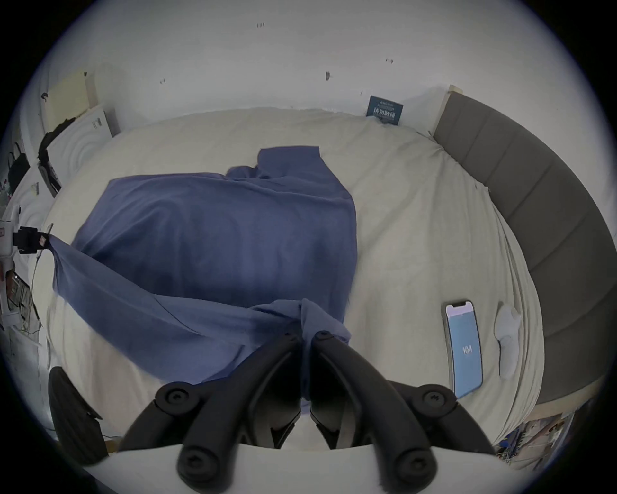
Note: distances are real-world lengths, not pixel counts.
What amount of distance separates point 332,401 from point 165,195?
38.1cm

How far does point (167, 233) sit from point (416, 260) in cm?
37.7

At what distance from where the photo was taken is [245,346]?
16.6 centimetres

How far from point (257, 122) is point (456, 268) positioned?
66.9cm

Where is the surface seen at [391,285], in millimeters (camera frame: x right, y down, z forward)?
(108, 50, 218)

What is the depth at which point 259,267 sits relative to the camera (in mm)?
211

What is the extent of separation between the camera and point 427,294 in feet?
0.702

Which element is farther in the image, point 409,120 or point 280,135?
point 409,120

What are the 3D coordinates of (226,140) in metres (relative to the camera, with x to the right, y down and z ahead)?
(-0.222, -0.287, 0.406)

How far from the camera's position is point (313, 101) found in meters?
0.717

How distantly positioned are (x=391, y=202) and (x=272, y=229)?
8.44 inches

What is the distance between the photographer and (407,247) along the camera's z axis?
0.251 meters

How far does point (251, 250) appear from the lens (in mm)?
222

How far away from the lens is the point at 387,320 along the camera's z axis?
7.62 inches

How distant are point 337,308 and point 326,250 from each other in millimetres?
74

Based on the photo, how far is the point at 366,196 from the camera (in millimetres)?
305

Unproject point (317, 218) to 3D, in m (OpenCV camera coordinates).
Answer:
(0.012, -0.041, 0.257)

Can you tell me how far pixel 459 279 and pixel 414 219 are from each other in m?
0.129

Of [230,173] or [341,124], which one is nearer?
[230,173]

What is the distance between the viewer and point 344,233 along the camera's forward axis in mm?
249

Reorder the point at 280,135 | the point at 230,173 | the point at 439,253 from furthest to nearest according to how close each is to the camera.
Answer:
the point at 280,135 > the point at 230,173 > the point at 439,253

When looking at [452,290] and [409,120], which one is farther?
[409,120]

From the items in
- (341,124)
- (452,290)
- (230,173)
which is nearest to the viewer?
(452,290)
